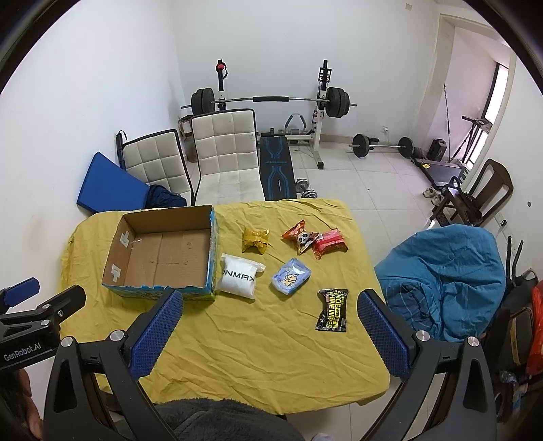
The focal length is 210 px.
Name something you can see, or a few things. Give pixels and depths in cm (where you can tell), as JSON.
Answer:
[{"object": "blue beanbag", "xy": [448, 275]}, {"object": "wooden chair", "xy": [475, 193]}, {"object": "black wipes packet", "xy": [333, 309], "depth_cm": 48.8}, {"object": "yellow packet", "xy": [255, 239], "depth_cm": 60.3}, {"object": "orange panda packet", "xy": [300, 235], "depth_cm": 59.9}, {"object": "light-blue tissue pack", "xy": [291, 276], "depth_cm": 53.3}]

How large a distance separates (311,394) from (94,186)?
1.141 meters

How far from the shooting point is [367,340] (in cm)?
44.8

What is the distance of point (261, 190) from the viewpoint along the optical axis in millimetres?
1206

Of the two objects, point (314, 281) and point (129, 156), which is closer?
point (314, 281)

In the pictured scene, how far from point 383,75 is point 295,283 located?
93.91 inches

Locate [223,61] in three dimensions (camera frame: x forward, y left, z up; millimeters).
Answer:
(1489, 435, 1615)

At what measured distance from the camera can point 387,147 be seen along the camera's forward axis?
228.7cm

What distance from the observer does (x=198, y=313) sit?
0.499m

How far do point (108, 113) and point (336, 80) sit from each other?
79.93 inches

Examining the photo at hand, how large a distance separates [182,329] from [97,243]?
0.495m

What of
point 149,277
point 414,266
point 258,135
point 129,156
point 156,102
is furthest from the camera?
point 258,135

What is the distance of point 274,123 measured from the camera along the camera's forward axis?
2095 millimetres

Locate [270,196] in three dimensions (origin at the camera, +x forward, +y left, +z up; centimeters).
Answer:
(160.6, -1.9, 25.7)

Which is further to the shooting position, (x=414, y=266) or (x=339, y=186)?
(x=339, y=186)

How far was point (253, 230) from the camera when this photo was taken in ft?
2.155

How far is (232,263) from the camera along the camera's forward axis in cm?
54.4

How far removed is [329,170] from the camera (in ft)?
6.587
